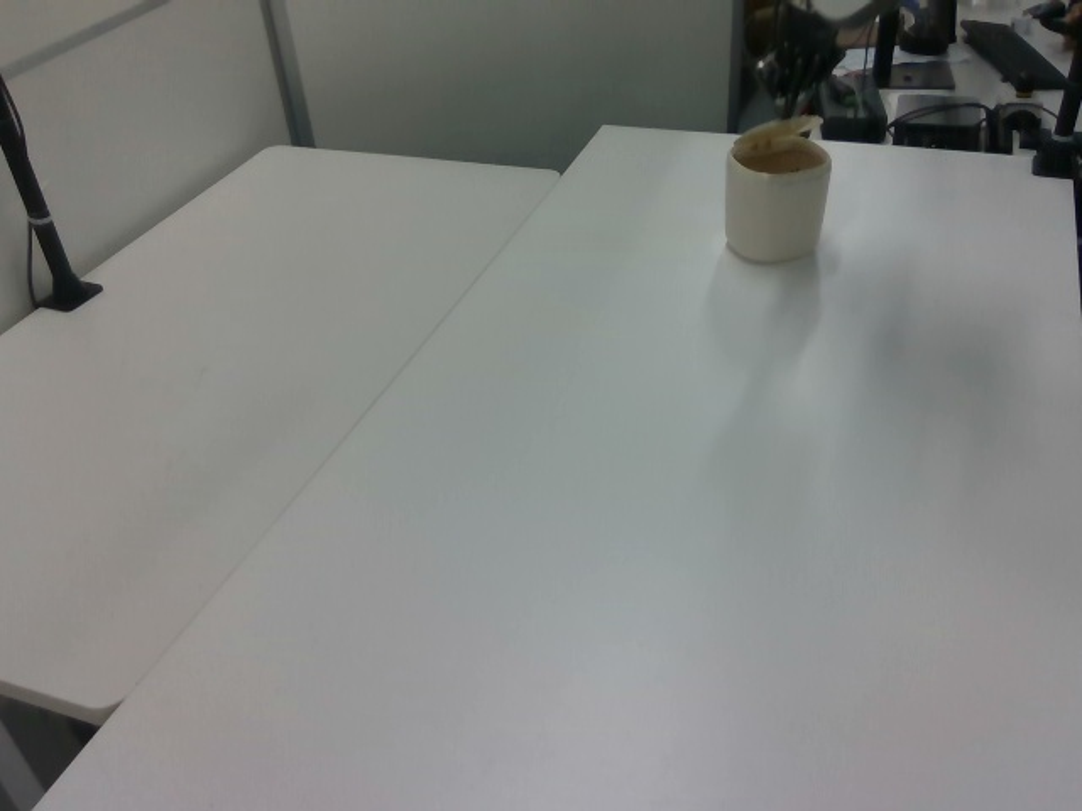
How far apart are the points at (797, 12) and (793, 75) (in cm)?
9.6
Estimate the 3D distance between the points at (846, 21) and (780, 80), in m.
0.264
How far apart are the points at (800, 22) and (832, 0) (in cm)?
17.2
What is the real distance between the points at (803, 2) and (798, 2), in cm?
0.6
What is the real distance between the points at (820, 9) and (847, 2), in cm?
3.4
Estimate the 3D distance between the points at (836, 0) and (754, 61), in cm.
23.8
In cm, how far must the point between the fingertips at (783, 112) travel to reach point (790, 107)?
1.8
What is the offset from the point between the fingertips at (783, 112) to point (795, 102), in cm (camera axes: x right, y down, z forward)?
1.0, -0.6, -2.5
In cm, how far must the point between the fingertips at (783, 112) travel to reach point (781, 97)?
3.9
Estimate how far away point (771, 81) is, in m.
1.298
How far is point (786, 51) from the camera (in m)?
1.267
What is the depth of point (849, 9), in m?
1.051
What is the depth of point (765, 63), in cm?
127.9
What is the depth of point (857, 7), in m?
1.046
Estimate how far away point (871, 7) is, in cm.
104.1
